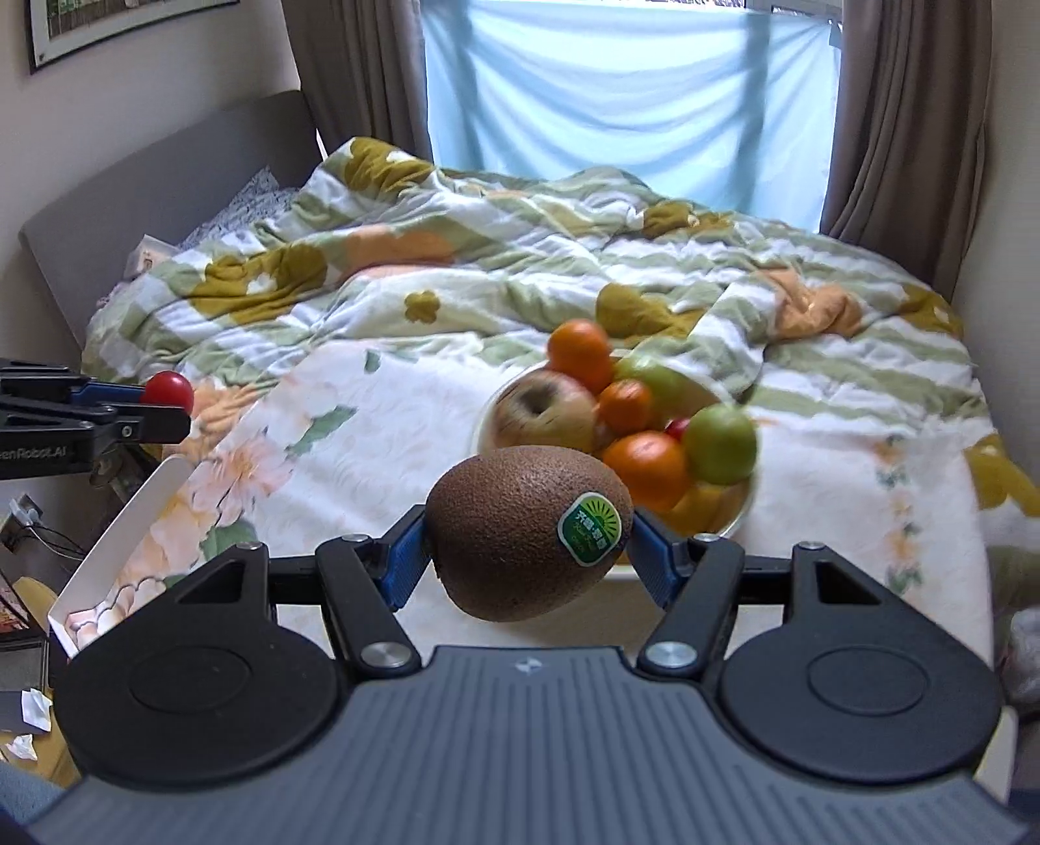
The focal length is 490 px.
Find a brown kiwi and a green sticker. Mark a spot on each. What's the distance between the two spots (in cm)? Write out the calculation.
Brown kiwi: at (526, 532), depth: about 11.2 cm
Green sticker: at (589, 529), depth: about 11.6 cm
Gap across the image: about 1.5 cm
Depth gap = 11.6 - 11.2 = 0.4 cm
Distance = sqrt(gap across the image^2 + depth gap^2) = sqrt(1.5^2 + 0.4^2) = 1.6 cm
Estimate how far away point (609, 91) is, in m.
1.220
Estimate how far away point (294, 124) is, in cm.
131.2
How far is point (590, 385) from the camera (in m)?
0.332
